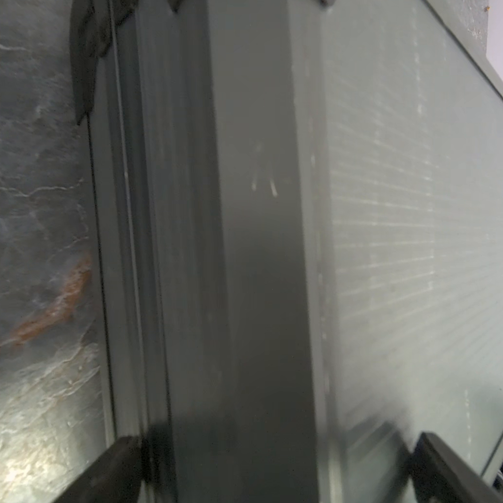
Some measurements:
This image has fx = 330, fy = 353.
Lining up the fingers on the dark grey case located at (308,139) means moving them 0.8 cm to the right and 8.0 cm up.
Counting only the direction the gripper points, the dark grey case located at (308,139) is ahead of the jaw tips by 0.5 cm.
